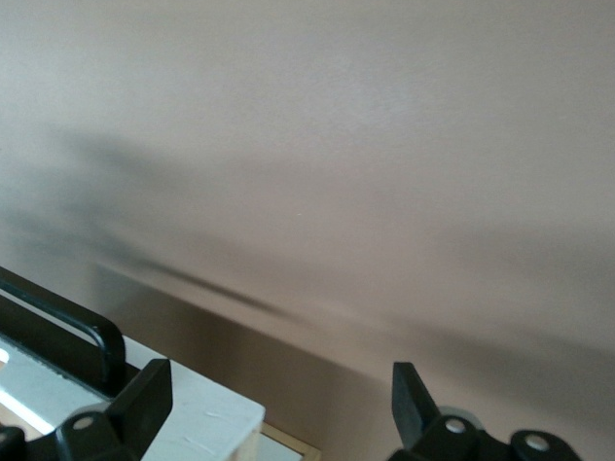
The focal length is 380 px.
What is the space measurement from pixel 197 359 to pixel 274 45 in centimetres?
31.6

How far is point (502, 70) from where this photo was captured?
0.24 m

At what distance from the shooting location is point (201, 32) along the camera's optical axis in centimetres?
33.2

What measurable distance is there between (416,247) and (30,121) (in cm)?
47.7

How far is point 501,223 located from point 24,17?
0.54 metres

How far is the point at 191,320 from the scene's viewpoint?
0.39m

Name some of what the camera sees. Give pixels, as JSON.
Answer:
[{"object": "handle", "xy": [64, 329]}]

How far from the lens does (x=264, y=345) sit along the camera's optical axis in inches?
14.05

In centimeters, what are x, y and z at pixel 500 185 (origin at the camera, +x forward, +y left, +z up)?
(25.0, -12.9, 3.0)

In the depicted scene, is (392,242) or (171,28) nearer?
(392,242)

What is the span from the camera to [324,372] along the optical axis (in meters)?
0.33

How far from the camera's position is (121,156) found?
0.40 metres

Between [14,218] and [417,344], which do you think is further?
[14,218]

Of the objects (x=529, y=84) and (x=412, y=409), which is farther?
(x=529, y=84)

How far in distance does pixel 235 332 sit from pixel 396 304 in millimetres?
164

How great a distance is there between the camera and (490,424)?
0.28 m

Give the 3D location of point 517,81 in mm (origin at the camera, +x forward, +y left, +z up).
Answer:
(236, -133, 95)

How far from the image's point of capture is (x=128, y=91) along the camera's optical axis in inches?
14.97
